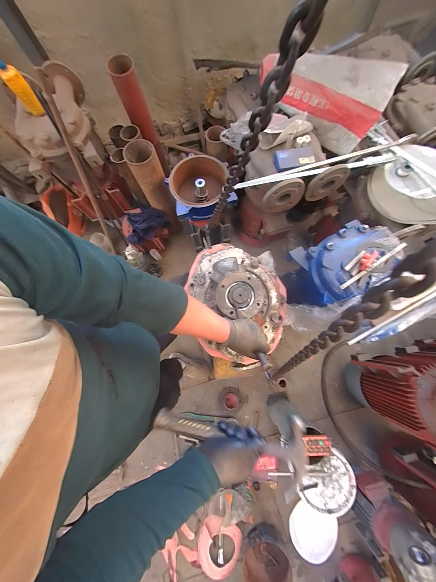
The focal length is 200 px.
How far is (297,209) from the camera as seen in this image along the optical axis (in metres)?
1.355

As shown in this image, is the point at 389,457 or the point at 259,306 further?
the point at 389,457

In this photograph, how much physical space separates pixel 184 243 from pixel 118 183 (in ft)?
2.048

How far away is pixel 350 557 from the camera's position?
1025 millimetres

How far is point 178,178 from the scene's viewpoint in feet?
3.688

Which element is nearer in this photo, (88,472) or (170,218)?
(88,472)

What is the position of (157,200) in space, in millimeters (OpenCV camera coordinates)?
(-360, -538, 1162)

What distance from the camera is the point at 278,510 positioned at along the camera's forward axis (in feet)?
3.690

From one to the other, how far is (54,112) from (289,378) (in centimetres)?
180.1

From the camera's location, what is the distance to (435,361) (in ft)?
3.039

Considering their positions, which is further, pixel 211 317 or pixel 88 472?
pixel 211 317

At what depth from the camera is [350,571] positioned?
38.26 inches

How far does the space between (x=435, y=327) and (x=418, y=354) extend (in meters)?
0.354

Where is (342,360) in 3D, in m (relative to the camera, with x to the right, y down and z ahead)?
(0.830, 0.466, 1.305)

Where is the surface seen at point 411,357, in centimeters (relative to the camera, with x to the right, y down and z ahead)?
(104.2, 35.7, 104.8)

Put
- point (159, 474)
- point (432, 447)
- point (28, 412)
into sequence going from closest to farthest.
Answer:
point (28, 412) → point (159, 474) → point (432, 447)

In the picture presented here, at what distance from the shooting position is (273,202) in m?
0.816

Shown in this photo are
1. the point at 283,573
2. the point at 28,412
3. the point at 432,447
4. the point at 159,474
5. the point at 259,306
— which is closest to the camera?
the point at 28,412

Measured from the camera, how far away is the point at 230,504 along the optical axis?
3.369 feet

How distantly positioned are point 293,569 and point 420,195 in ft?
6.484

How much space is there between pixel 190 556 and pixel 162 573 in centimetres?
17.1

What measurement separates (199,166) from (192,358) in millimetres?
1168

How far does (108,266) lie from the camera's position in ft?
0.886
